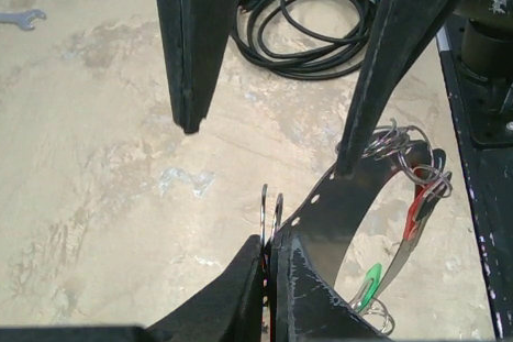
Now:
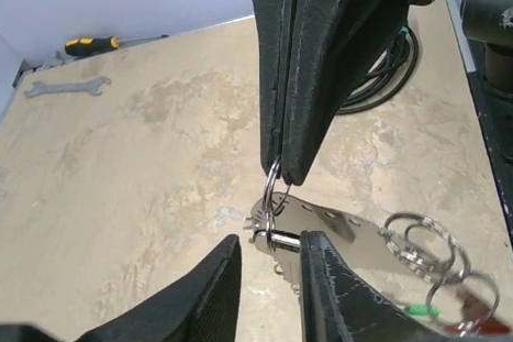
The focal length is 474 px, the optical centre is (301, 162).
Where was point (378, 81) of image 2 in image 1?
[349, 50]
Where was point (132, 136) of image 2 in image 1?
[68, 81]
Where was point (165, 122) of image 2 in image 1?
[108, 69]
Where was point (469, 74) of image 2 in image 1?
[442, 53]
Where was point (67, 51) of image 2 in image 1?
out of view
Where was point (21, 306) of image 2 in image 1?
out of view
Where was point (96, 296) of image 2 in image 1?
[16, 257]
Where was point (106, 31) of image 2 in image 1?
out of view
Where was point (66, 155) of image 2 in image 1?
out of view
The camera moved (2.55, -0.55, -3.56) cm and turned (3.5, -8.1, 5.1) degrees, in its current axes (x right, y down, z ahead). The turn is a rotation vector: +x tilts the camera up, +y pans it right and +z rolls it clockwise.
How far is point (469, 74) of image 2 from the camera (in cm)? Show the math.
In image 1: (442, 53)
Lens distortion: small
With the camera's turn undone = (442, 53) rotated by (-3.5, 8.1, -5.1) degrees = (506, 63)
Disparity in x = 506 - 469 = 37 px
Pixels from centre = 506 - 301 = 205 px
Depth = (focal length · move right - pixels from centre · move ahead) / disparity = (474 · 2.55 - 205 · (-3.56)) / 37 = (1208.7 - (-729.8)) / 37 = 1938.5 / 37 = 52.4 cm
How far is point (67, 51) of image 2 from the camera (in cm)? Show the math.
In image 1: out of view, so can't triangulate
Depth ≈ 82.9 cm
